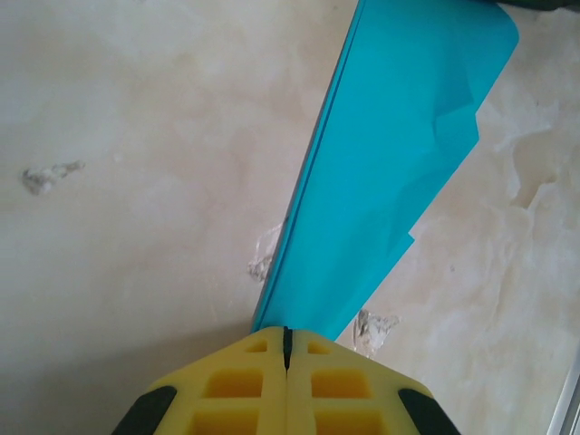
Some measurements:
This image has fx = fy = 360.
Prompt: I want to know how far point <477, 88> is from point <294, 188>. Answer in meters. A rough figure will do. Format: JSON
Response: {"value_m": 0.10}

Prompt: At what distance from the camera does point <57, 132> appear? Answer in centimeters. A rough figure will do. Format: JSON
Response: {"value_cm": 8}

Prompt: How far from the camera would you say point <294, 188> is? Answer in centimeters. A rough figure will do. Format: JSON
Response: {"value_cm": 10}

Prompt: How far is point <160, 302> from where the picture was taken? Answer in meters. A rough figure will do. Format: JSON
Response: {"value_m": 0.08}

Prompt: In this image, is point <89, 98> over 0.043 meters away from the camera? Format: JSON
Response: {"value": true}

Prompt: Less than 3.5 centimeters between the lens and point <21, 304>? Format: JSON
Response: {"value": false}

